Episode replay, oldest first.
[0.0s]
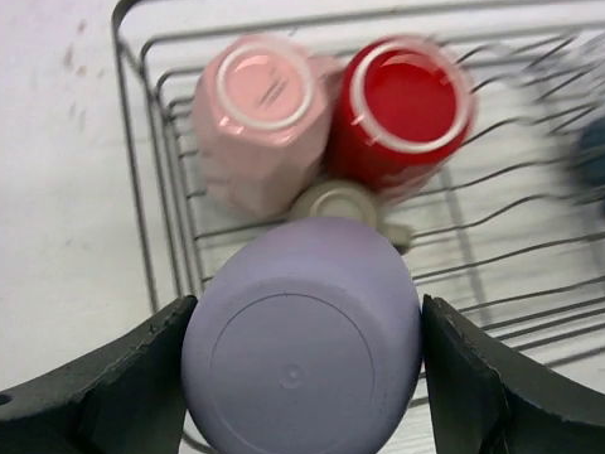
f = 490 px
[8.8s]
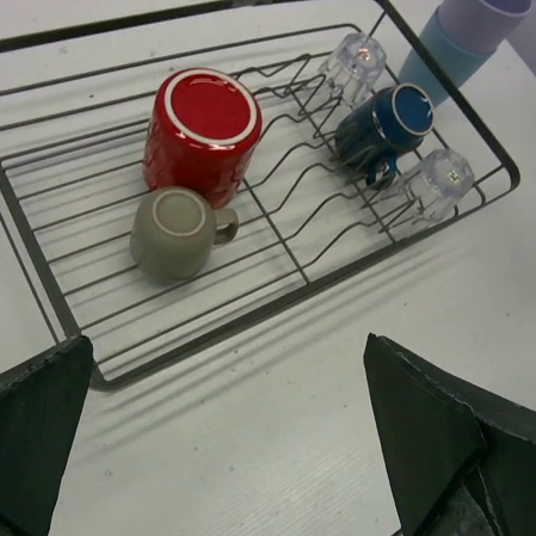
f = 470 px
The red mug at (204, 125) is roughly 0.080m across.
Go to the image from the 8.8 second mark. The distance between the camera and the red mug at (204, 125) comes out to 0.340m.
